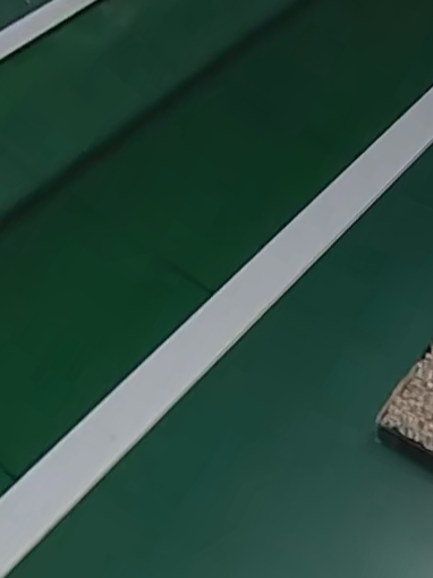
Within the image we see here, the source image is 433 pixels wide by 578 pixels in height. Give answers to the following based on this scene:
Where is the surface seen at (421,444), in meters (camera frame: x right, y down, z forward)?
(0.124, 0.095, 0.417)

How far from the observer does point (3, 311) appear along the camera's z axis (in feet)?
1.778

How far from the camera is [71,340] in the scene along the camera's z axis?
1.753ft

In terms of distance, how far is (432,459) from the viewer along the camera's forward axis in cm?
41.5

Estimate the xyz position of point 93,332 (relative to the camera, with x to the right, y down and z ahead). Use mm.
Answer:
(-89, 32, 536)

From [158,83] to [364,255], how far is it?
1.032 feet

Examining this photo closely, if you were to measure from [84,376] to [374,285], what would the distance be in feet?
0.823

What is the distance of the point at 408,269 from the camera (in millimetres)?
589

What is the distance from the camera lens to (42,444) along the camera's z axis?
521 millimetres

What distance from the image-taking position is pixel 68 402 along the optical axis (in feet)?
1.733

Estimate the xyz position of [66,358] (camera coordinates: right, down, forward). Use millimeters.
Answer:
(-108, 51, 532)

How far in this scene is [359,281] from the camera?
0.598 meters

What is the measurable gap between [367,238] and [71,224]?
0.245 m

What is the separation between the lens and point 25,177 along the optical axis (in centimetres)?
64.3

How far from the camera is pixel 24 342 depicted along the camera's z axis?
0.535 metres
